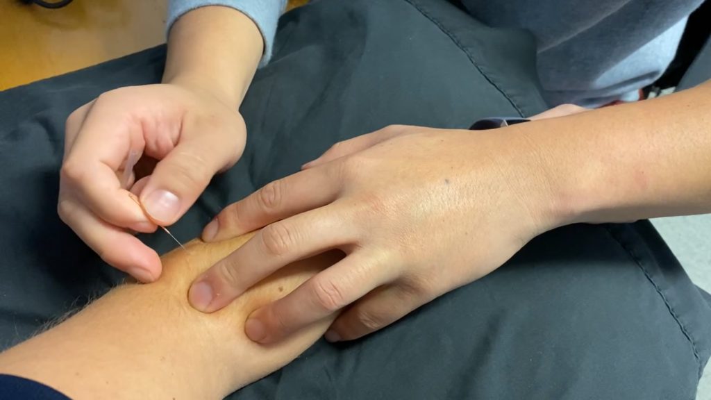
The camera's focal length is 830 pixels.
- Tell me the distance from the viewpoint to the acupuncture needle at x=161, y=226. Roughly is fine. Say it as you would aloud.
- thirty-nine centimetres
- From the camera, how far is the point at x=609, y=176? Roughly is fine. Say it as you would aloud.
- forty centimetres
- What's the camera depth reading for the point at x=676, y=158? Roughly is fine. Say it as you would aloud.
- forty centimetres
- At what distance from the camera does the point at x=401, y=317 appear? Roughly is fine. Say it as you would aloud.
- forty-one centimetres
